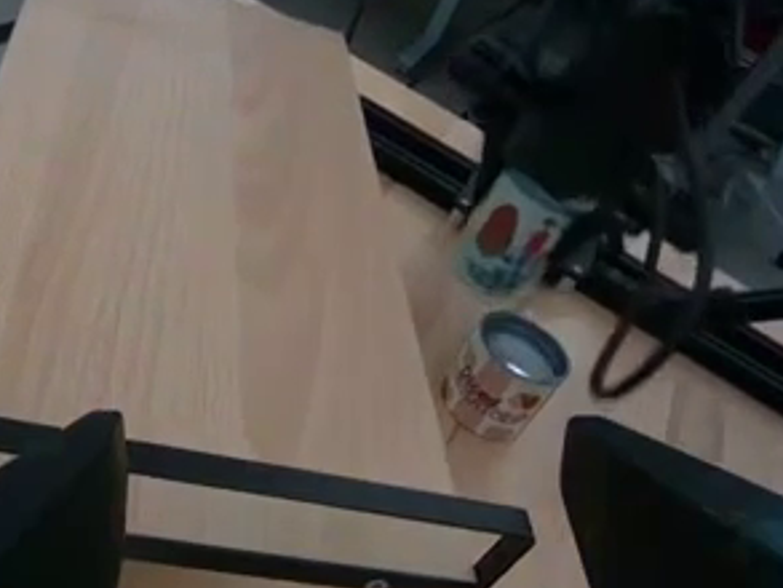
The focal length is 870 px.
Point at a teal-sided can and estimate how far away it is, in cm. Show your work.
Position in the image: (517, 225)
Edge pixels: (480, 206), (546, 256)
Apparent span = sqrt((546 - 480)**2 + (256 - 206)**2) = 83 px
True span ~ 5.3 cm
Depth = focal length * true span / apparent span = 870 * 5.3 / 83 = 55.6 cm
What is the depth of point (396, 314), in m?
0.379
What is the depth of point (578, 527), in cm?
10.3
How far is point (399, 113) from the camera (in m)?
0.866
